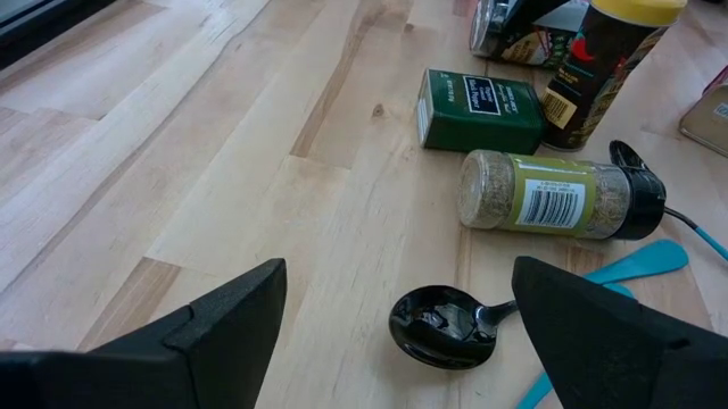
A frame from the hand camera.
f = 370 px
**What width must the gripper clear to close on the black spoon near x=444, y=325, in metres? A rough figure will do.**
0.04 m.

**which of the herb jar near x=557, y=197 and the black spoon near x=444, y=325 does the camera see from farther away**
The herb jar.

